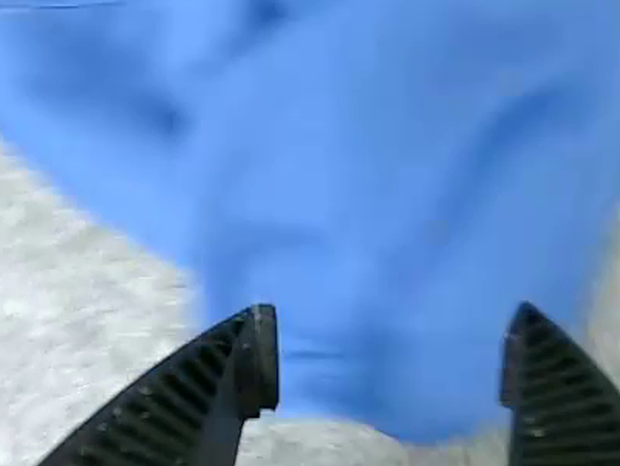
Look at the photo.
The range from the camera to the blue shirt at [340, 112] is 213 mm.
Between the spot at [189, 384] and the spot at [88, 347], the one lying at greater depth is the spot at [88, 347].
Relative to the camera, the spot at [456, 58] sits at a depth of 212 mm.
From the lens, the spot at [245, 198] is about 216 mm away.
The distance between the lens and the spot at [419, 67] is 212 mm.
The spot at [340, 41] has a depth from the camera of 210 mm.
The actual distance between the blue shirt at [340, 112] and the spot at [456, 58] is close to 39 mm.
The distance of the spot at [419, 67] from the spot at [245, 198] is about 67 mm.
